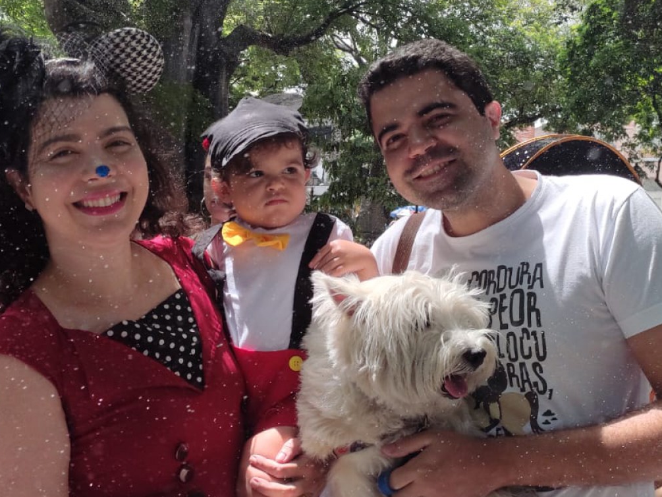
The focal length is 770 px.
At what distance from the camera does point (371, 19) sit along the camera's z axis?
43.0 ft

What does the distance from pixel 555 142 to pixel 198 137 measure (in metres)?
6.27

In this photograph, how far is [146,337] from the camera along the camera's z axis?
1.64 m

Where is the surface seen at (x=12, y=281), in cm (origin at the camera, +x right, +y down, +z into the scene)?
(-72, 7, 171)

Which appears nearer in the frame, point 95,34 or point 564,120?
point 95,34

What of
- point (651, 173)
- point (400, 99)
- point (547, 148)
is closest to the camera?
point (400, 99)

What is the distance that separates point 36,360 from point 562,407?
112 centimetres

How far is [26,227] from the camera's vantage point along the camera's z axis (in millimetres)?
1730

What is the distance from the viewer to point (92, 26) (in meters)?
8.32

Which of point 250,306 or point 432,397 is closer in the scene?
point 432,397

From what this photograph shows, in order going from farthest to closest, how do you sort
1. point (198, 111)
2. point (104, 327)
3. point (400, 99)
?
point (198, 111), point (400, 99), point (104, 327)

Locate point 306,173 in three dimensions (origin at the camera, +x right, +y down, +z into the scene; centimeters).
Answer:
(-9, -26, 264)

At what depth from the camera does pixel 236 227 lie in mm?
2496

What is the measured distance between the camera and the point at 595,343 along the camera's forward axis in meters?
1.74

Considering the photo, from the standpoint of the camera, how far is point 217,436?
1684 millimetres

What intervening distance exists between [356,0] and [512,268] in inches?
454

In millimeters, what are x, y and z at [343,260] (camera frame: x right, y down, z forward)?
(33, 32, 2245)

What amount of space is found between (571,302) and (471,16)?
1432 centimetres

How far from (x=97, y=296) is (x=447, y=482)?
2.76 ft

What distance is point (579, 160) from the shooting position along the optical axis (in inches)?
119

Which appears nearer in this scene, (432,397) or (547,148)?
(432,397)

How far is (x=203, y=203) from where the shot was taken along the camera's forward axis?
523cm

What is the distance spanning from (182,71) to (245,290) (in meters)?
7.80
